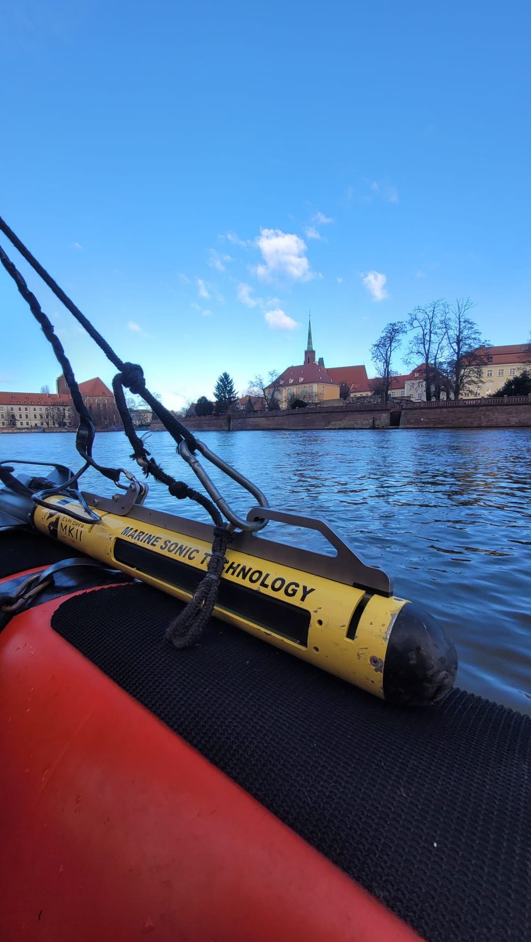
1. How far does the sonar towfish nose cone at <418, 660> sit from the yellow cylinder body at <246, 591>? A rough figure will do.
Roughly 24 cm
2. Which sits further from the lens, the sonar towfish nose cone or the yellow cylinder body?
The yellow cylinder body
3. What is the depth value of the spot at <254, 770>? A rough figure will do.
Roughly 49 cm
4. Between the spot at <221, 741> and the metal bracket at <318, 562>, what's the distance? A rough figure will do.
Roughly 24 cm
